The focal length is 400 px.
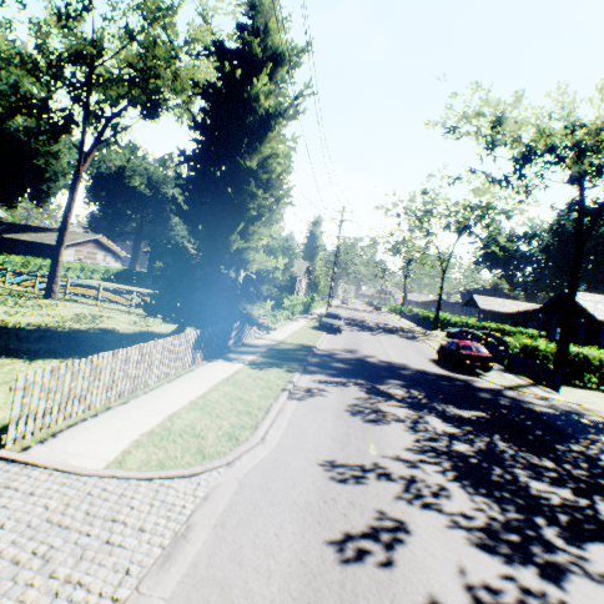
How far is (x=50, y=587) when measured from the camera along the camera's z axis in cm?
405

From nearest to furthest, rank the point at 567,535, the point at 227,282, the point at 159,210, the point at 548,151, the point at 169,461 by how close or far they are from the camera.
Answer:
the point at 169,461 → the point at 567,535 → the point at 227,282 → the point at 548,151 → the point at 159,210

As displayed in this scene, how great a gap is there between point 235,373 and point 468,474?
24.5 ft

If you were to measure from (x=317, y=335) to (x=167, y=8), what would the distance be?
21796mm

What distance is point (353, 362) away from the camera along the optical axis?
20984mm

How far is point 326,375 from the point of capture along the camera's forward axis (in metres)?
16.8

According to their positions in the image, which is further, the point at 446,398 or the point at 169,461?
the point at 446,398

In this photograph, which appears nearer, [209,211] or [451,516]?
[451,516]

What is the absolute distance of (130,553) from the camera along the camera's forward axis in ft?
15.6

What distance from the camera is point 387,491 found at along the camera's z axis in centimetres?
775

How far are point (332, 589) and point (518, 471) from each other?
271 inches

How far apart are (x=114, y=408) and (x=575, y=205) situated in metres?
26.5

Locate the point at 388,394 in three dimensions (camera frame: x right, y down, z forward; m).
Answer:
(3.07, 3.32, 15.29)

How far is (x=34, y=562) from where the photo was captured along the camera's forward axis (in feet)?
14.0

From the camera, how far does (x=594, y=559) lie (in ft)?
22.8

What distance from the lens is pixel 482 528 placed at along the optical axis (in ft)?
23.5

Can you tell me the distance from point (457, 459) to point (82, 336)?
13.4 meters

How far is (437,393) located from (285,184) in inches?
431

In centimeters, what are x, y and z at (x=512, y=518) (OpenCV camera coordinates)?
(362, 374, 773)

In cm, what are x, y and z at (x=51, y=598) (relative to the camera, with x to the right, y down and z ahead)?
(-246, 288, 393)

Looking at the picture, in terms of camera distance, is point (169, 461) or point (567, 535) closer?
point (169, 461)

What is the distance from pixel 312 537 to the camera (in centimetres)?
588

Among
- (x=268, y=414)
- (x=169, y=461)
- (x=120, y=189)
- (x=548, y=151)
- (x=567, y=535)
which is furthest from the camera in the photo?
(x=120, y=189)
